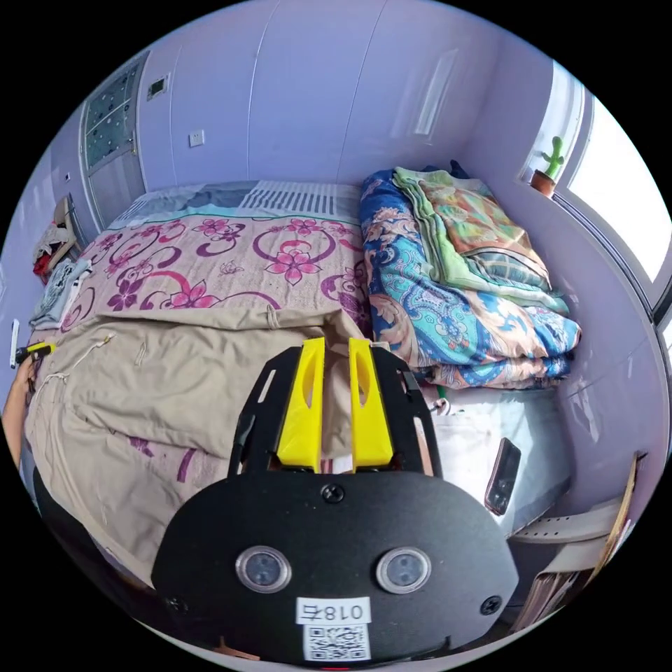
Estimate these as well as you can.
Judging by eye, the surface at (201, 417) is 11.0 inches from the camera.
Of the surface at (438, 271) and the surface at (442, 222), the camera is farther from the surface at (442, 222).
distance from the surface at (187, 239) to the surface at (442, 222) is roughly 33.4 inches
The distance between the lens and the surface at (187, 239) is 20.7 inches.
From the viewpoint of this photo, the surface at (409, 197) is 24.1 inches away.
Between the surface at (295, 301) and the surface at (302, 167), the nearer to the camera turns out to be the surface at (295, 301).
